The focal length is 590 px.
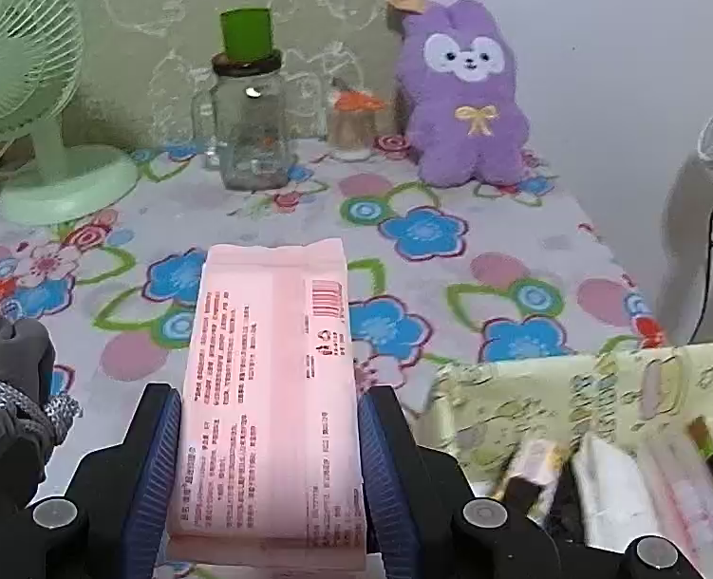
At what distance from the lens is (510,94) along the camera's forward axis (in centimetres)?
61.0

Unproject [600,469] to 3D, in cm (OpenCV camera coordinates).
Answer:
(12.5, 9.1, 26.9)

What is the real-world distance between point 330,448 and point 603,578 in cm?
6.2

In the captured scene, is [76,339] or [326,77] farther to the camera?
[326,77]

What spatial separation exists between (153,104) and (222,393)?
2.159 feet

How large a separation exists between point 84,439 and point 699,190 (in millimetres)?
920

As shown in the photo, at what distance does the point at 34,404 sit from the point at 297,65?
0.620 meters

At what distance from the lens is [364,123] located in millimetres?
643

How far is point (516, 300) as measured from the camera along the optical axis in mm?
467

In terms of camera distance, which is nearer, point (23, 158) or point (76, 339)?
point (76, 339)

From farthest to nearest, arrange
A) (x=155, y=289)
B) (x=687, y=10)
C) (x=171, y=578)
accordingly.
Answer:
(x=687, y=10) > (x=155, y=289) > (x=171, y=578)

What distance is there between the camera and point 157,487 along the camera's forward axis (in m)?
0.094

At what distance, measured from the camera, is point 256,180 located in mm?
603

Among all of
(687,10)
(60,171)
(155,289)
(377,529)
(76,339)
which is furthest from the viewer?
(687,10)

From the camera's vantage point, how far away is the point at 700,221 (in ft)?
2.833

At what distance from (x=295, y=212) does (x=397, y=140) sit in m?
0.210

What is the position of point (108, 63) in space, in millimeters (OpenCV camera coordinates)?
(-304, -284, 645)

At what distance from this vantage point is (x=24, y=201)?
57.0 cm

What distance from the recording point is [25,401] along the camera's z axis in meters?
0.135

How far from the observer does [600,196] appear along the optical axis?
82.5 cm

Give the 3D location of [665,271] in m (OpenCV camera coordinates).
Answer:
(0.543, -0.023, 0.923)

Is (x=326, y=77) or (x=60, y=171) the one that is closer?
(x=60, y=171)

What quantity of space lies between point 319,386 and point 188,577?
215 millimetres
